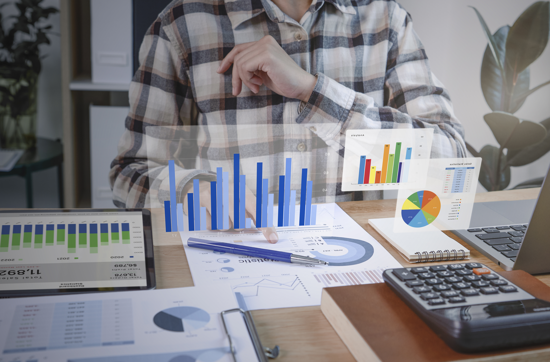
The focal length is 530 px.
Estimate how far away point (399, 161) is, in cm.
56.3
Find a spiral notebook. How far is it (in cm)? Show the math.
Pixel: (420, 243)
Endpoints: (368, 223), (468, 257)
Apparent span = sqrt((468 - 368)^2 + (257 - 223)^2) = 106 px
Actual span: about 11.3 cm
Distance from the camera = focal length * actual span / apparent span = 530 * 11.3 / 106 = 56.5 cm
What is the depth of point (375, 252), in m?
0.559
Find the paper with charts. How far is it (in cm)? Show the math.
Pixel: (292, 277)
Endpoints: (192, 272), (388, 253)
Apparent span = sqrt((388 - 192)^2 + (272 - 253)^2) = 197 px
Actual span: about 19.3 cm
Distance from the camera = focal length * actual span / apparent span = 530 * 19.3 / 197 = 51.9 cm
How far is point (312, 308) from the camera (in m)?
0.462
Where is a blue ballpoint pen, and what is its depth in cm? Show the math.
Pixel: (253, 251)
Endpoints: (187, 242), (328, 263)
Apparent span = sqrt((328 - 187)^2 + (263 - 242)^2) = 143 px
Actual span: about 14.2 cm
Distance from the camera = focal length * actual span / apparent span = 530 * 14.2 / 143 = 52.6 cm
